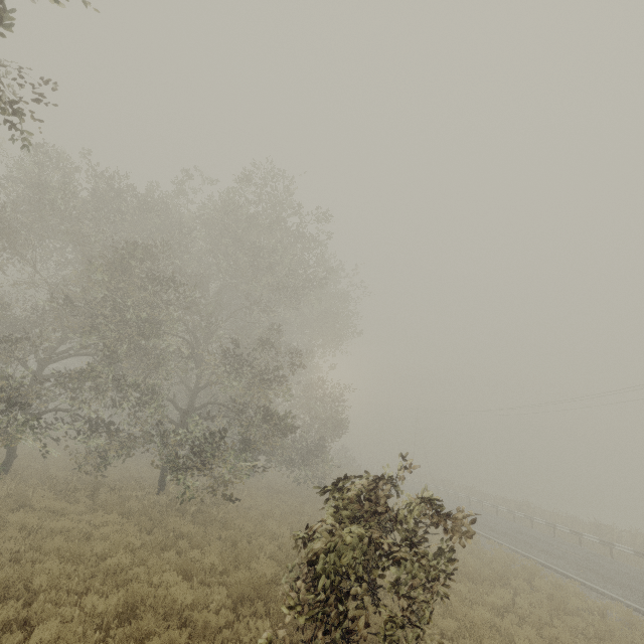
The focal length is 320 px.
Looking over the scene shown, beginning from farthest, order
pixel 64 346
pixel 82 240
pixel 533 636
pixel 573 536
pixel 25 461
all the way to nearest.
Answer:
pixel 64 346 → pixel 573 536 → pixel 25 461 → pixel 82 240 → pixel 533 636

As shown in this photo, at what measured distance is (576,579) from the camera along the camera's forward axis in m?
13.8

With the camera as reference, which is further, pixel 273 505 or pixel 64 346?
pixel 64 346

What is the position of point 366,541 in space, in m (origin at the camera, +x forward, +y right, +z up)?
(5.49, 0.76, -3.75)

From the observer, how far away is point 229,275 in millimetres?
16359

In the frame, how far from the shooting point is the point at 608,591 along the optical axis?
12805 mm

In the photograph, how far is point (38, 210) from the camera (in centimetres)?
1346

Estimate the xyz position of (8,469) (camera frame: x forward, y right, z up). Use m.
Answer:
(13.20, -12.85, -6.04)

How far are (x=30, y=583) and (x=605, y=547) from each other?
101 feet

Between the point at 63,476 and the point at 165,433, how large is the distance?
724 cm

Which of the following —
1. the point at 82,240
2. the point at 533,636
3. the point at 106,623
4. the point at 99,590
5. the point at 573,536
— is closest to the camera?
the point at 106,623

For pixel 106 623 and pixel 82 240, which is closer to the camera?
pixel 106 623

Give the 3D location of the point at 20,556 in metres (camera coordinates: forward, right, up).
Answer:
(7.77, -7.27, -5.67)

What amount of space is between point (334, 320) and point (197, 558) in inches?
721

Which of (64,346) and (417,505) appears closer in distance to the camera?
(417,505)

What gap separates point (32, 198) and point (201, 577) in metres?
17.1

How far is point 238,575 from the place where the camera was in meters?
8.81

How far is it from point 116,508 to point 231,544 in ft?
15.4

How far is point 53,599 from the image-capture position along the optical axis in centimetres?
632

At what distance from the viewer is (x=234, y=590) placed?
7.42m

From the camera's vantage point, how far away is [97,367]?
12.2 m

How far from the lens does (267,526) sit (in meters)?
12.5

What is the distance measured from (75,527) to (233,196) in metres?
13.8
